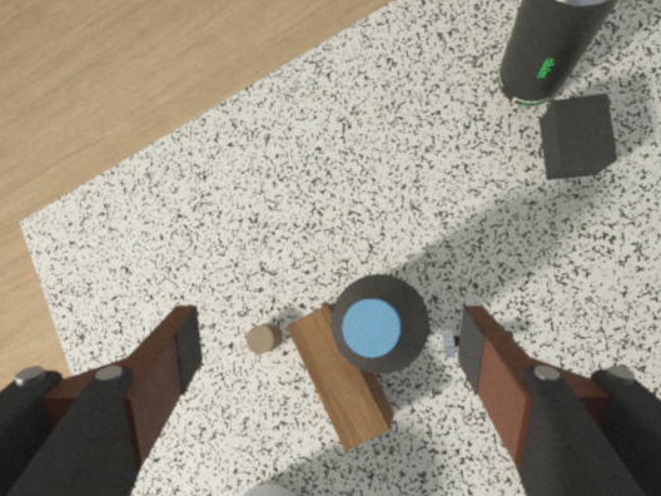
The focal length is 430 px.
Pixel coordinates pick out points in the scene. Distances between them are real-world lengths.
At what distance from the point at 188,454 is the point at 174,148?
0.285 m

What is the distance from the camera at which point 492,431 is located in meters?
0.332

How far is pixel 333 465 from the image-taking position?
0.356 meters

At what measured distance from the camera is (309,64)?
403 millimetres

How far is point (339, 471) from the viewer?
35.4 centimetres

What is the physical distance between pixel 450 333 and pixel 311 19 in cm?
119.3

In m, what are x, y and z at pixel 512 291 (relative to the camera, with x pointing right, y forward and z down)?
(0.148, 0.341, 0.035)

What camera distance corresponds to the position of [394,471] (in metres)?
0.345

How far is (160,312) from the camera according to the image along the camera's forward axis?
15.99 inches

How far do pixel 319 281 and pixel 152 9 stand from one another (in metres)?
1.392

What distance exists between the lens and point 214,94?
4.246 feet

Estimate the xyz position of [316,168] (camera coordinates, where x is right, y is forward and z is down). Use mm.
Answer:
(-13, 390, -72)

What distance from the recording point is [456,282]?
1.153 ft
